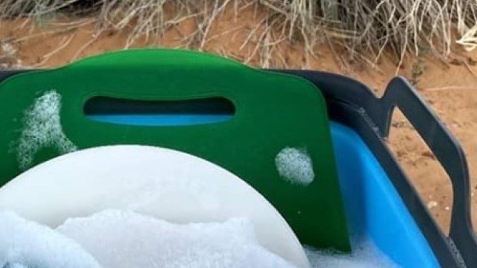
length of the cutting board handle hole	107 mm
farther target (the cutting board handle hole, the white plate)	The cutting board handle hole
3D dist the white plate at pixel (144, 192) to the green cutting board at pixel (180, 91)	121 mm
